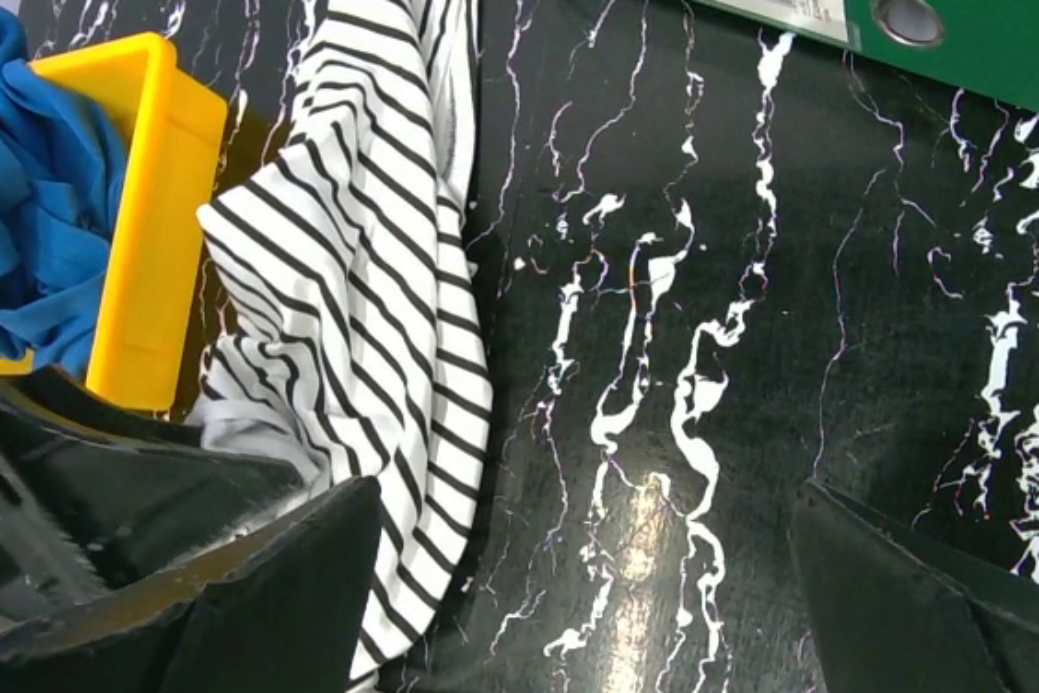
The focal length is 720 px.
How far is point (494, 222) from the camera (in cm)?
38.6
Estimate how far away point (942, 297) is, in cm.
28.4
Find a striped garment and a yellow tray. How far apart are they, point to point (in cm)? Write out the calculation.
Striped garment: at (349, 373), depth ~ 38.0 cm
Yellow tray: at (168, 115), depth ~ 45.0 cm
Gap across the image ~ 21.6 cm
Depth gap = 45.0 - 38.0 = 7.0 cm
Straight-line distance = sqrt(gap across the image**2 + depth gap**2) = sqrt(21.6**2 + 7.0**2) = 22.7 cm
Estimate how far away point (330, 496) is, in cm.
13.1
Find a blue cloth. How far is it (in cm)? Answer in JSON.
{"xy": [58, 152], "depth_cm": 52.7}
